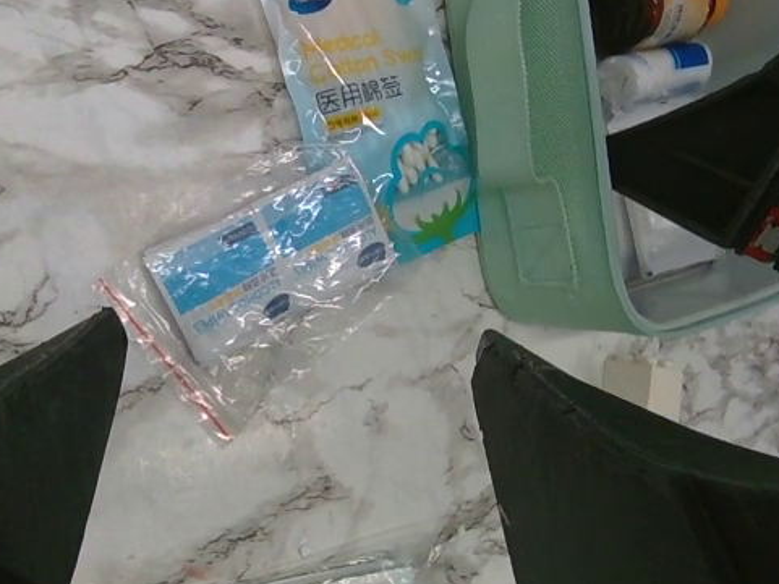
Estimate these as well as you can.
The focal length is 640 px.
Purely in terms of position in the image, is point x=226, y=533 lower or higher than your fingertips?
lower
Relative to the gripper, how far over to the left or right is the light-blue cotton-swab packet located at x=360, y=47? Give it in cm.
2.8 centimeters to the right
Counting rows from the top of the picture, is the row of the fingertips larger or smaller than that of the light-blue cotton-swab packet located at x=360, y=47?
larger
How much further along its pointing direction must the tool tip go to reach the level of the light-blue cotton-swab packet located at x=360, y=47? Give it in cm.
approximately 19.6 centimeters
